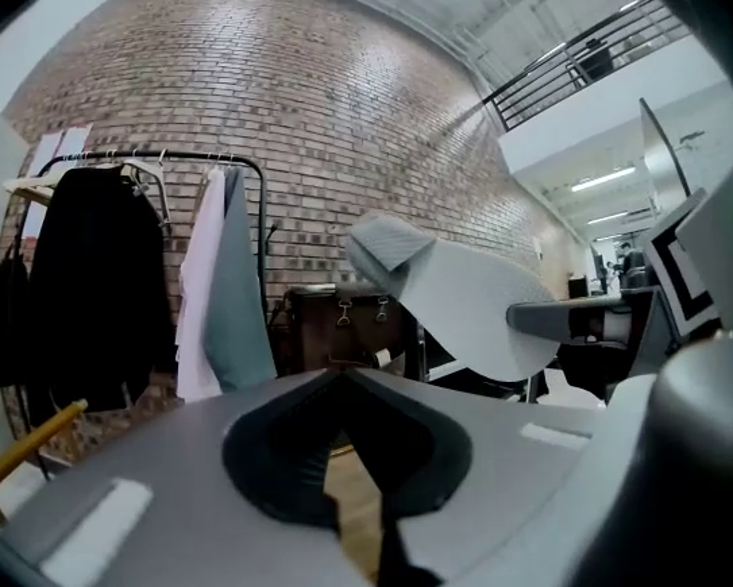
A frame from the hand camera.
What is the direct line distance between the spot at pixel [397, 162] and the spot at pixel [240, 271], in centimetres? 125 cm
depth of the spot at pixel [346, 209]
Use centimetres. 98 cm
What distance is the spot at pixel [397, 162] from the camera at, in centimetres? 119 cm
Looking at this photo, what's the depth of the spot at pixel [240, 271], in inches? 14 in
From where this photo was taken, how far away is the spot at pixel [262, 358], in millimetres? 380 mm
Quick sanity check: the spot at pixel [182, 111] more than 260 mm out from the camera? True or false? true
